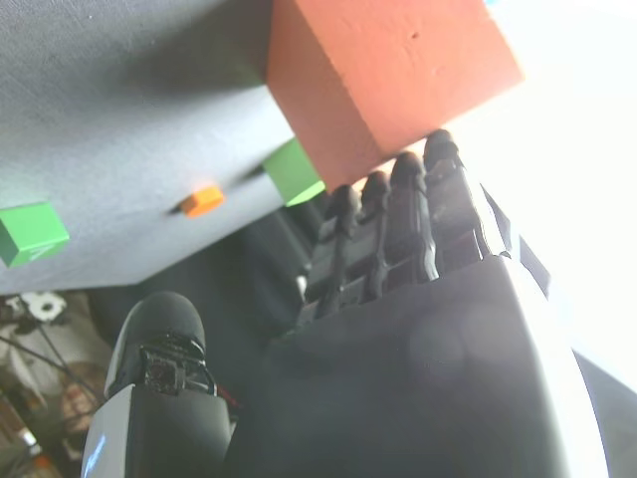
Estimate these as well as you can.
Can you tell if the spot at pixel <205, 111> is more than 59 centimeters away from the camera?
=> no
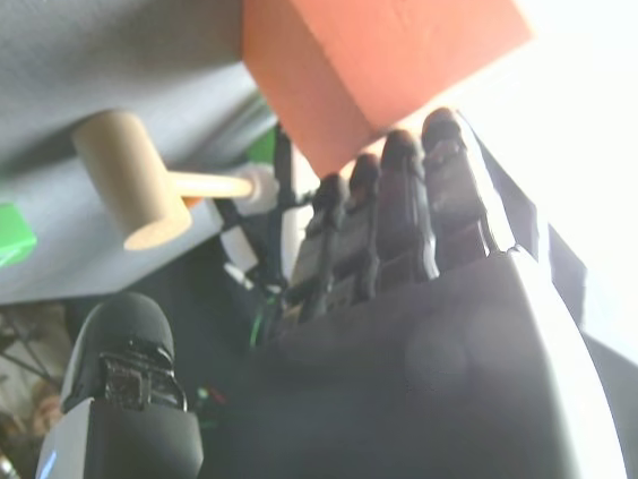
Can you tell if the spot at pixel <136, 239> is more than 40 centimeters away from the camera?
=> no
